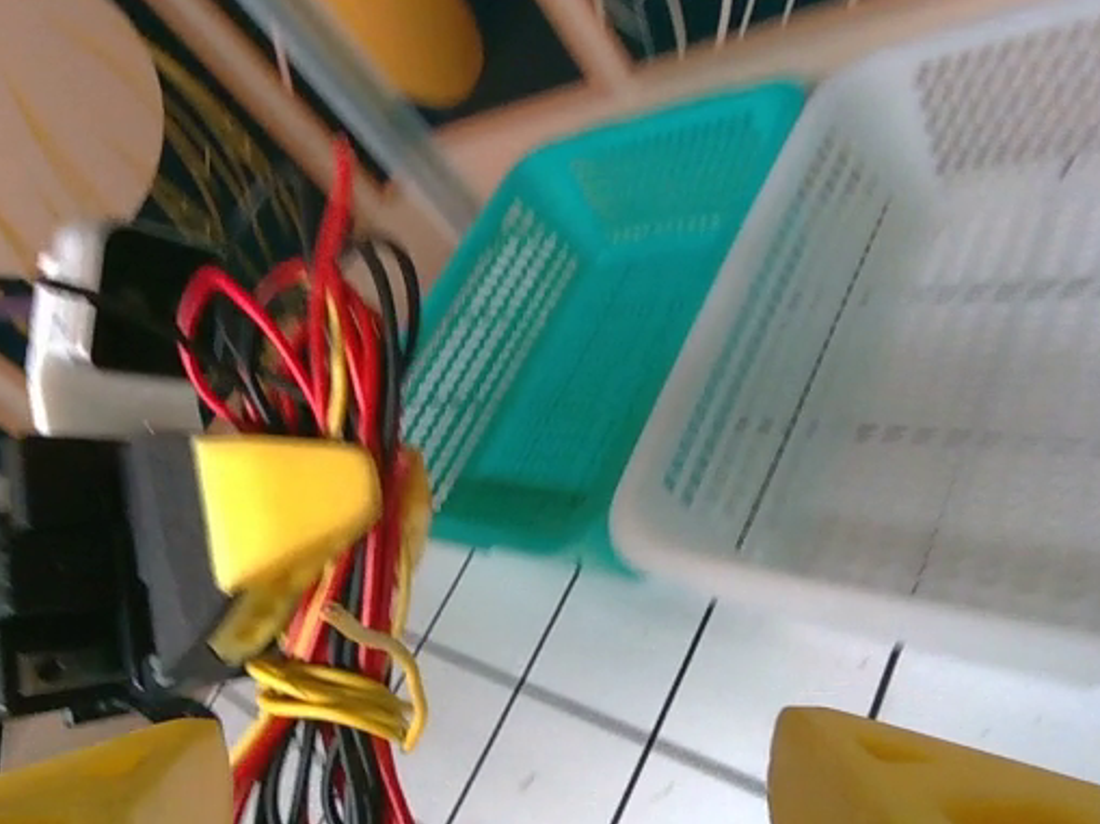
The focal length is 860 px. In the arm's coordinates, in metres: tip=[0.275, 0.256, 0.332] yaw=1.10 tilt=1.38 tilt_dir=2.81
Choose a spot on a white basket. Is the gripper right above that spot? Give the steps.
White basket: pixel (904, 440)
Going straight down, the gripper lands: below the image
Gap right in the image ≈ 0.062 m
Gap up in the image ≈ 0.294 m
Image right, in the arm's axes = (cos(yaw), sin(yaw)) = (cos(1.10), sin(1.10)) = (0.454, 0.891)
Image up, in the arm's axes = (-sin(yaw), cos(yaw)) = (-0.891, 0.454)
Move = gap right × image right + gap up × image up = 0.062 × (0.454, 0.891) + 0.294 × (-0.891, 0.454) = (-0.234, 0.189) m
Target = tip + move = (0.275, 0.256) + (-0.234, 0.189) = (0.041, 0.445) m
Distance to move = √((-0.234)² + 0.189²) = 0.301 m
Lined up (within 0.02 m)? 0.301 ≥ 0.02, so no
